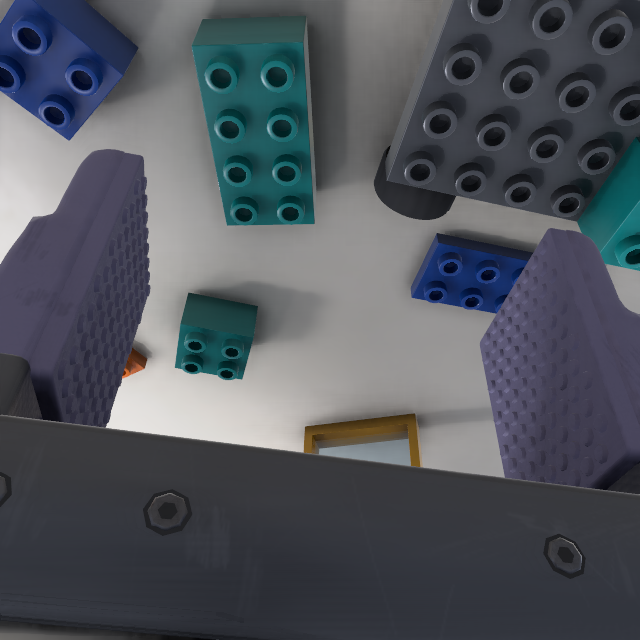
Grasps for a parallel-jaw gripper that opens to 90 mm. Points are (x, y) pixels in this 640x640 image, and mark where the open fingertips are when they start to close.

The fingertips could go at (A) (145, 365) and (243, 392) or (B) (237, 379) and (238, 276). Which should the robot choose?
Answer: B

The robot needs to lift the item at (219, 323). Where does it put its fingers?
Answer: [[157, 318], [275, 340]]

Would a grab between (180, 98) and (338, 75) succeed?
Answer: Yes

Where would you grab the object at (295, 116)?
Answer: [[182, 123], [345, 122]]

